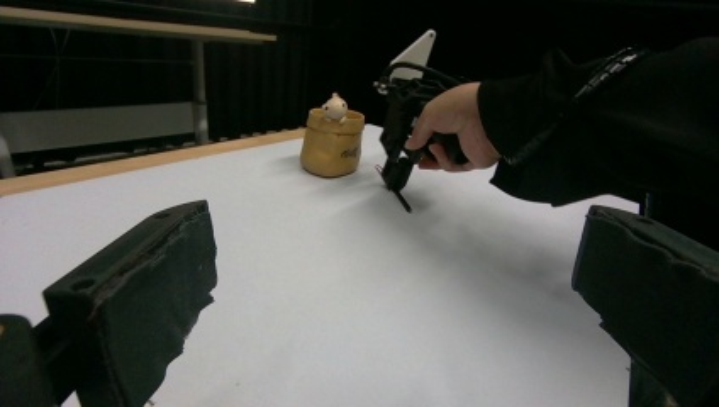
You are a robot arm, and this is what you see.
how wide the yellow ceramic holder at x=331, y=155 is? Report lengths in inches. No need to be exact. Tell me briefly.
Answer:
3 inches, roughly.
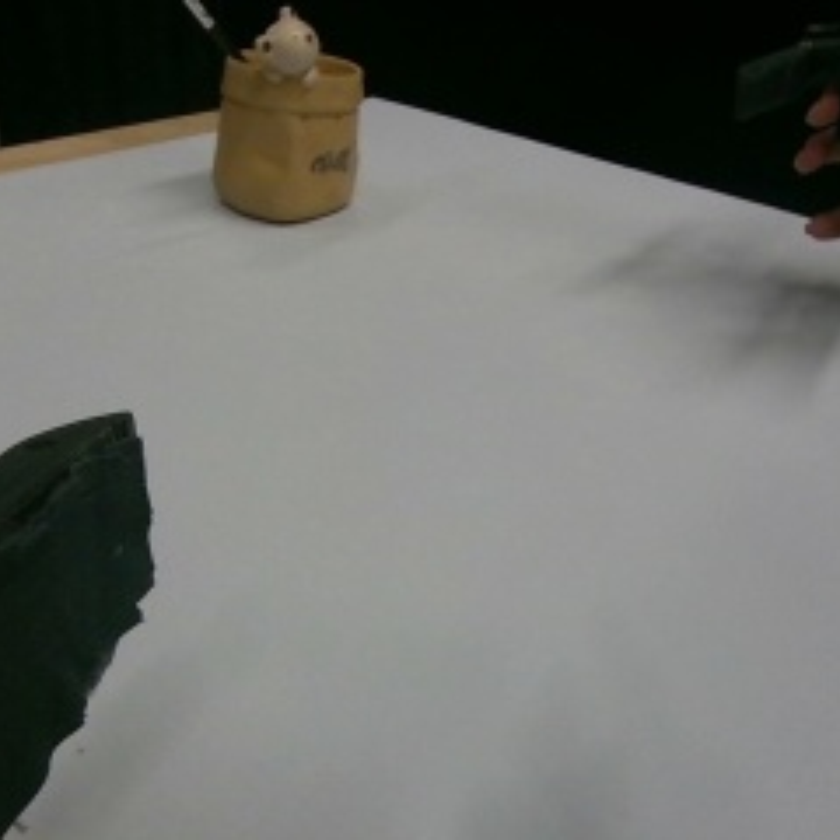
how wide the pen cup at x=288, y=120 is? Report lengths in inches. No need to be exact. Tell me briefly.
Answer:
3 inches, roughly.
